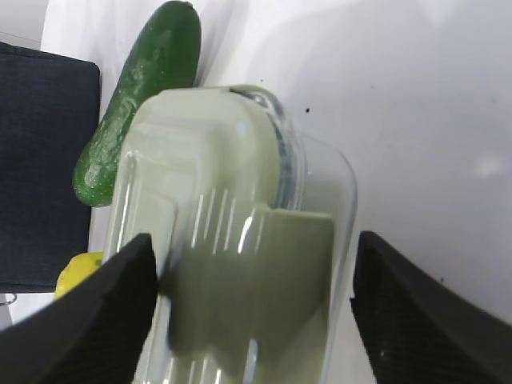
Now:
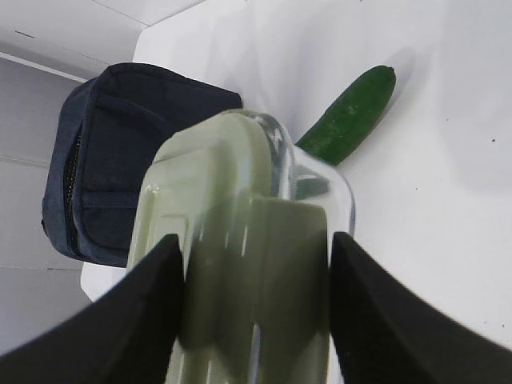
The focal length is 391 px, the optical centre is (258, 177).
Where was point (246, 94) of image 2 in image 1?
[105, 64]
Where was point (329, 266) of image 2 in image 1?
on the gripper
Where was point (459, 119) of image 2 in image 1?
[272, 77]
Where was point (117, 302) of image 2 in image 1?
on the gripper
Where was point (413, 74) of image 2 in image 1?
[231, 14]
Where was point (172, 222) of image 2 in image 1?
moved
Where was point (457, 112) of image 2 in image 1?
[270, 66]
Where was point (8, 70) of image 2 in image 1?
out of view
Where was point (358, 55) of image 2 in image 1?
out of view
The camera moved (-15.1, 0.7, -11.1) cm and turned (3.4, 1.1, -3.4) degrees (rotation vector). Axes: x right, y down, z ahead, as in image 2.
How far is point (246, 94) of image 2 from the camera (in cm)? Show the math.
Match in image 1: (105, 64)
Lens distortion: small
With the camera's turn undone = (105, 64) rotated by (-3.4, -1.1, 3.4) degrees = (105, 79)
Shift in x = 105 - 246 = -141 px
Pixels from centre = 105 - 258 = -153 px
Depth = (focal length · move right - pixels from centre · move ahead) / shift = (391 · (-15.1) - (-153) · (-11.1)) / (-141) = (-5904.1 - 1698.3) / (-141) = -7602.4 / (-141) = 53.9 cm
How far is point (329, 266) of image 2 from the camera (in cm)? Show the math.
Match in image 1: it moves with the camera, so can't triangulate
Depth ≈ 11.2 cm
